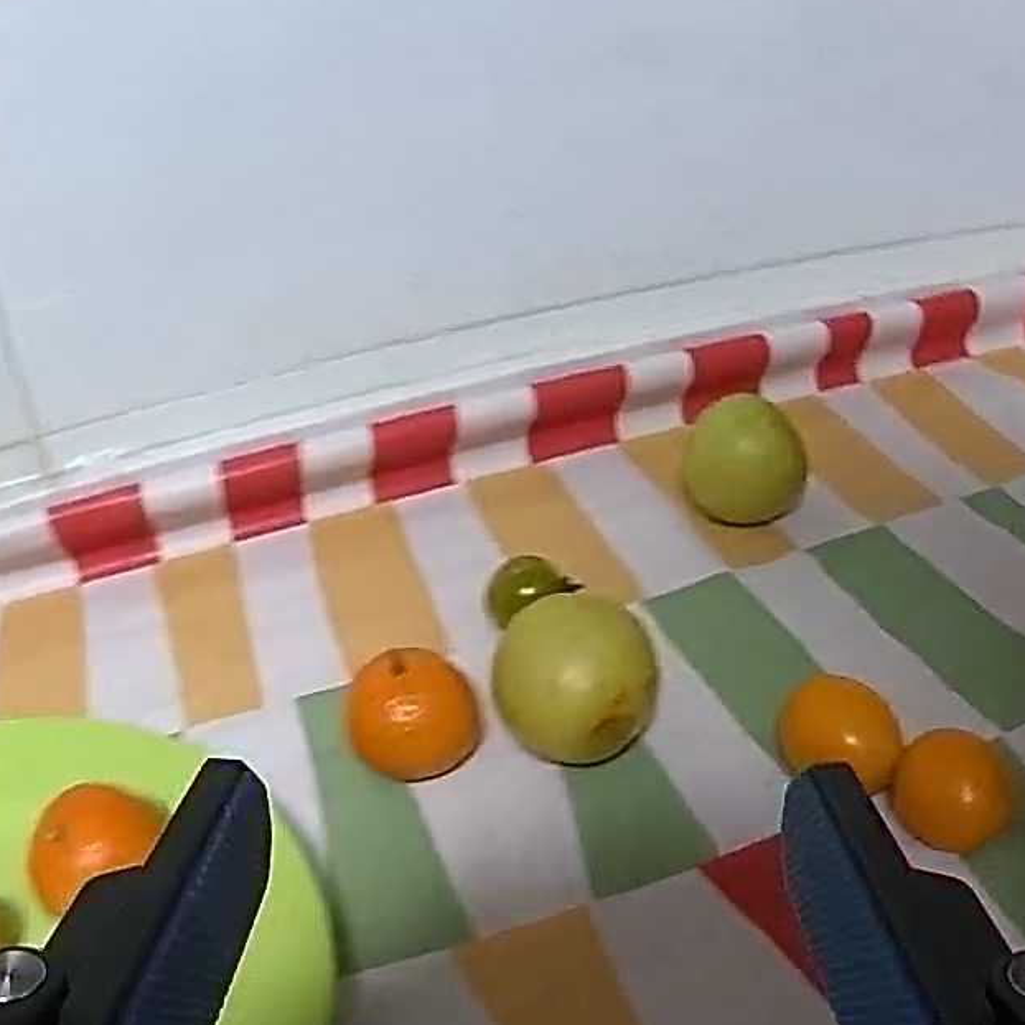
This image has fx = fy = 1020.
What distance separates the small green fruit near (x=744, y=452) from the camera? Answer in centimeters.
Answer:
37 cm
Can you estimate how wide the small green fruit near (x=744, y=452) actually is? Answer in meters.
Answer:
0.05 m
